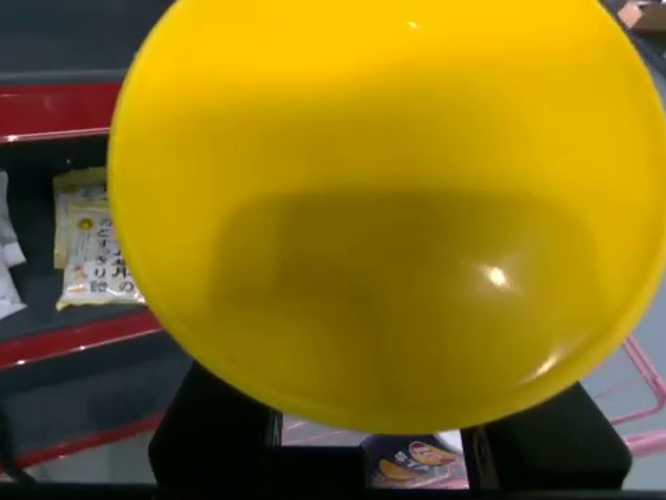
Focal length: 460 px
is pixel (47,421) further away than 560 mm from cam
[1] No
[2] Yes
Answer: 2
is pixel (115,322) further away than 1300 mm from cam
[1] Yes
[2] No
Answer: 2
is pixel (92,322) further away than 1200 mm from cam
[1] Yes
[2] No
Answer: 2
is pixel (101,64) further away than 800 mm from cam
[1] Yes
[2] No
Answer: 2
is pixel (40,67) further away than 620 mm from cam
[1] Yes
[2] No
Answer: 2
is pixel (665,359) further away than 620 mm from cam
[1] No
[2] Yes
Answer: 2
